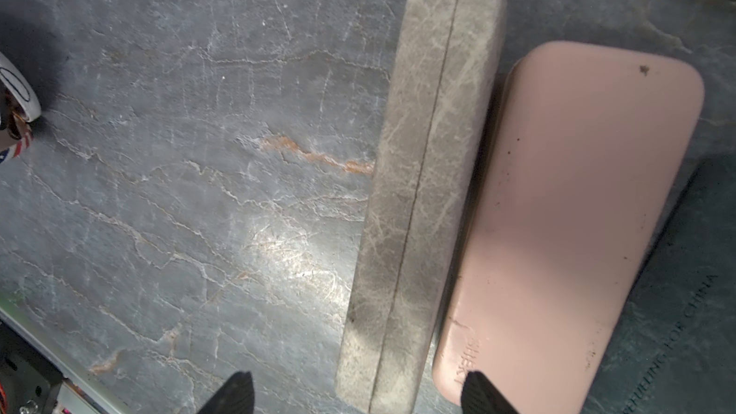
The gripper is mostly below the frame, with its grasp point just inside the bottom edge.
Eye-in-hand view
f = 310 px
What offset, measured in the gripper's frame, separates the fingertips from the pink smooth case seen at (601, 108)?

The pink smooth case is 96 mm to the right, 68 mm up and 65 mm forward.

What offset, measured in the gripper's frame, separates the fingertips from the grey block seen at (477, 30)?

The grey block seen at (477, 30) is 38 mm to the right, 92 mm up and 51 mm forward.

